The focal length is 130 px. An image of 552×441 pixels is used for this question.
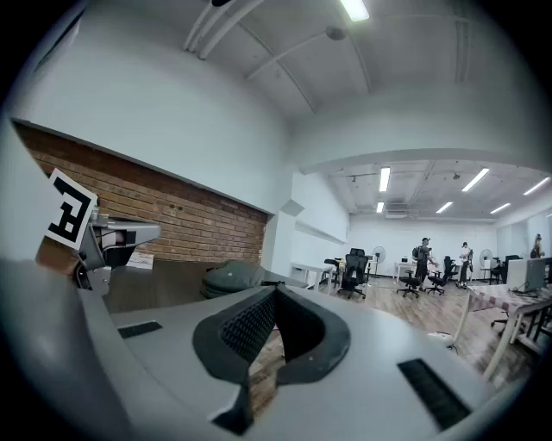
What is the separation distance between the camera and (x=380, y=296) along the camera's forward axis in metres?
2.351

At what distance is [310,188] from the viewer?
247.9 cm

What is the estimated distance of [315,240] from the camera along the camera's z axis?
2.910m

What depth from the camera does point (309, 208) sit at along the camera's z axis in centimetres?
241.0

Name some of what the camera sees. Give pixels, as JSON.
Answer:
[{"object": "backpack", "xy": [231, 277]}]

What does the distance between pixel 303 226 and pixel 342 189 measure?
2.293m

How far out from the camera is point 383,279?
12.843 feet

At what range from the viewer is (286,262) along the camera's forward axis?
5.775ft

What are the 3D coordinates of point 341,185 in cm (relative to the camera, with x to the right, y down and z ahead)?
(191.3, -107.0, 359.2)

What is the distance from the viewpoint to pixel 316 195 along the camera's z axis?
269.5 centimetres

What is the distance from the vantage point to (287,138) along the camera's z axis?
6.223 ft

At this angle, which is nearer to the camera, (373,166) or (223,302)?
(223,302)

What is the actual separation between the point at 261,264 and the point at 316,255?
69.24 inches

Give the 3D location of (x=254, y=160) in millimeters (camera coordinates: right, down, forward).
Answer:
(-252, -693, 1392)

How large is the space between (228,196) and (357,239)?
17.904 feet

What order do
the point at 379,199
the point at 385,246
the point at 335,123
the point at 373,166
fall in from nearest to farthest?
the point at 335,123, the point at 373,166, the point at 379,199, the point at 385,246

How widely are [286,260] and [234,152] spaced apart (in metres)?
1.472

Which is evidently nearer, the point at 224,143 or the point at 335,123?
the point at 224,143
